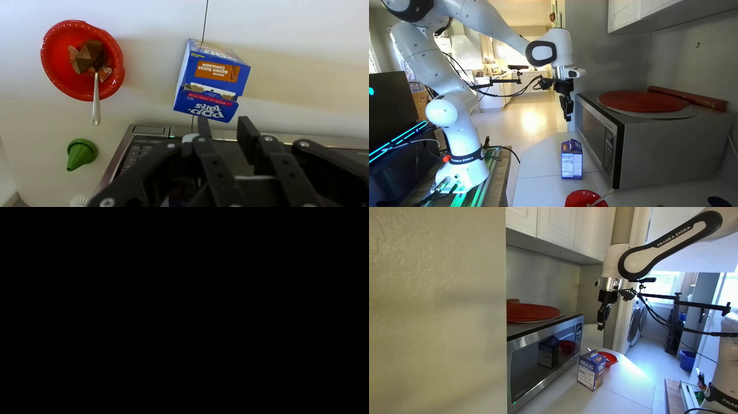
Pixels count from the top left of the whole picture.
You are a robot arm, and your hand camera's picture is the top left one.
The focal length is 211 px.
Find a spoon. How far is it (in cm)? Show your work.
Position in the image: (96, 100)
Edges: (93, 124), (99, 53)
Apparent span = sqrt((99 - 93)^2 + (124 - 53)^2) = 71 px
True span ≈ 14.2 cm
Depth = focal length * true span / apparent span = 211 * 14.2 / 71 = 42.2 cm
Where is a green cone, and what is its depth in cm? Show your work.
Position in the image: (82, 155)
Edges: (73, 140), (84, 164)
Apparent span = sqrt((84 - 73)^2 + (164 - 140)^2) = 26 px
True span ≈ 6.4 cm
Depth = focal length * true span / apparent span = 211 * 6.4 / 26 = 51.9 cm
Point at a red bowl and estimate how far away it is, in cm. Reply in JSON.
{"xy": [63, 72], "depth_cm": 41.3}
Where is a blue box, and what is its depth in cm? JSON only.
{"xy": [217, 72], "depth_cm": 29.8}
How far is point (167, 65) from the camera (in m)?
0.437
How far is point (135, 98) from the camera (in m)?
0.467
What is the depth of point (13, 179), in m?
0.566
